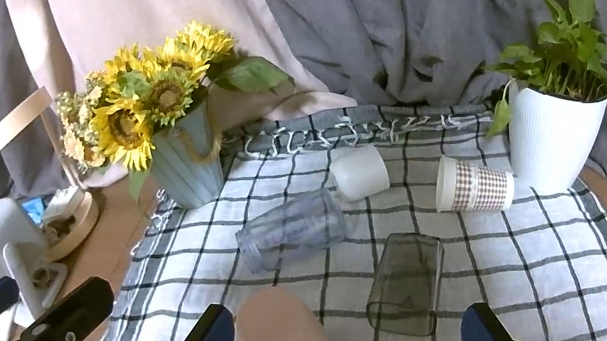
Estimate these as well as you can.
Is the sunflower vase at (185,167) less or more of a hazard to an arm working on the right side of the view than to one on the left?
Options: more | less
=> less
Which of the two gets the smaller horizontal pixel coordinate, the cup or the sunflower vase?
Options: the cup | the sunflower vase
=> the sunflower vase
When adding a border on one side to centre the cup, which side gets the border, right or left?
Options: left | right
=> right
